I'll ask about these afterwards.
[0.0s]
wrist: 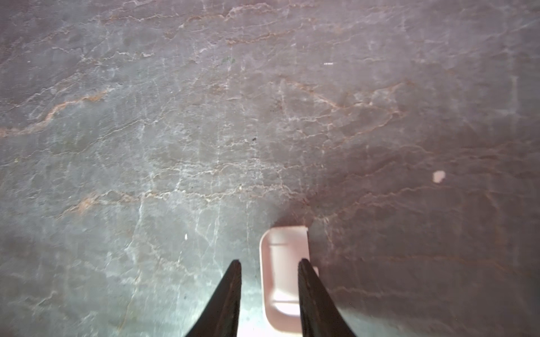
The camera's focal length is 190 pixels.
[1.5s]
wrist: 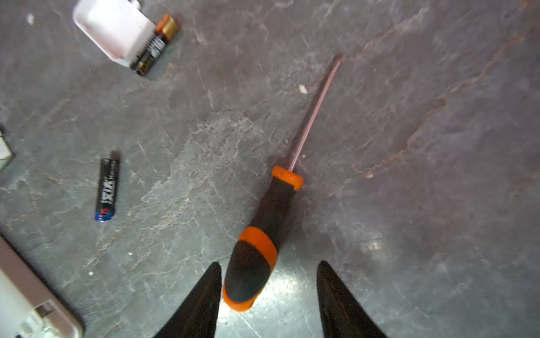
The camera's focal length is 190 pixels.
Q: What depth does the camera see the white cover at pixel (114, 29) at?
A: 13.9 centimeters
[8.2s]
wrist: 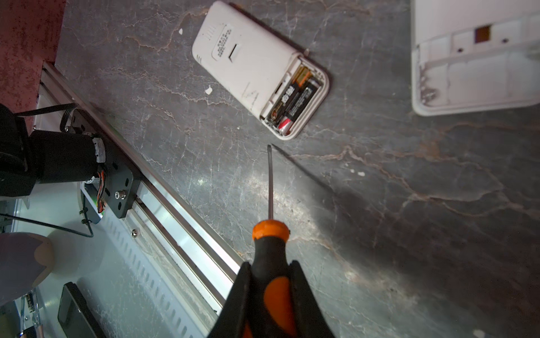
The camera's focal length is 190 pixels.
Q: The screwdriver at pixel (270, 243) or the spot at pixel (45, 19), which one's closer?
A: the screwdriver at pixel (270, 243)
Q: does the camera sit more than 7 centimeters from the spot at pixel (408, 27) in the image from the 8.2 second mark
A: yes
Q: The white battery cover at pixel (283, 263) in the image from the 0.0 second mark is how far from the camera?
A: 12.2 centimeters
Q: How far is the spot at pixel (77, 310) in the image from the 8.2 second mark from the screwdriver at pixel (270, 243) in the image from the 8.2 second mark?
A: 40.8 centimeters
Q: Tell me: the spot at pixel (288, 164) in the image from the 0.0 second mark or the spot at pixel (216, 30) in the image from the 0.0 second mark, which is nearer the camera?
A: the spot at pixel (288, 164) in the image from the 0.0 second mark
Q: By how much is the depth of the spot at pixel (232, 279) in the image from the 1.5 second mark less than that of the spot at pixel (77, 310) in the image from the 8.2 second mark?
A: 19.7 centimeters
